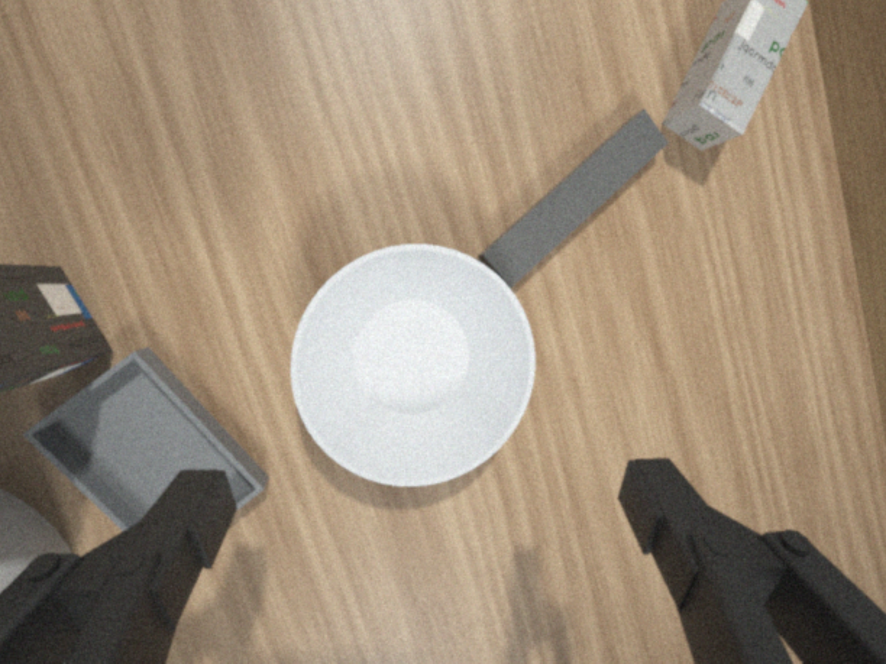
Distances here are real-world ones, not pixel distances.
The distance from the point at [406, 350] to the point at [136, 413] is 3.8in.
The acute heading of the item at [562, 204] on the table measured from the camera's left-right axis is 42 degrees.
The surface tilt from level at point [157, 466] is 0 degrees.
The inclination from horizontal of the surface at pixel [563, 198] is 0 degrees.
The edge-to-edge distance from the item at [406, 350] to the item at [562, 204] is 0.6in.
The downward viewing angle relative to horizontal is 78 degrees.
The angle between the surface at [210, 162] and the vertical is 90 degrees.
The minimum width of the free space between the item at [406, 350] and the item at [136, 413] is 1.3in.
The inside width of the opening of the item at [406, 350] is 3.1in.
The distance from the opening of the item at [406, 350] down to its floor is 0.8in.
